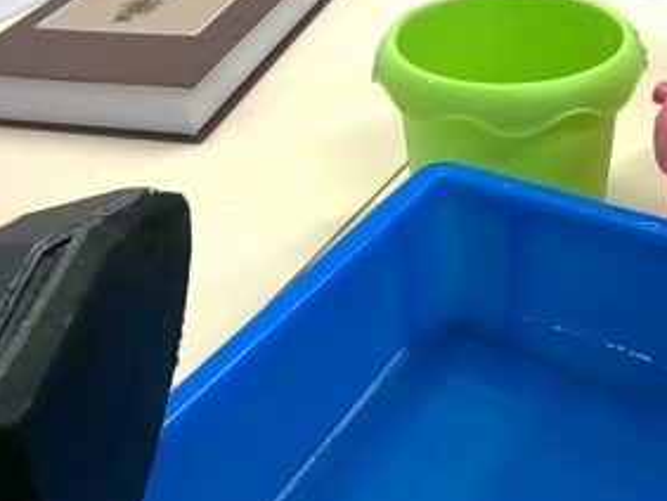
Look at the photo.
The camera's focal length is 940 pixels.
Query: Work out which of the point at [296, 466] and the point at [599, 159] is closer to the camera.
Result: The point at [296, 466].
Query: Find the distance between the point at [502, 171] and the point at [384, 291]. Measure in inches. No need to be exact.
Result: 3 inches.
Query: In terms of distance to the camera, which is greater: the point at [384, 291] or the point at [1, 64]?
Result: The point at [1, 64].
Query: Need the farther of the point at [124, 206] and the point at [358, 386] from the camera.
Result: The point at [358, 386].
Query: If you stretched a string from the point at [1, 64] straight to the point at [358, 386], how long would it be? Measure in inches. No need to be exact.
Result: 14 inches.
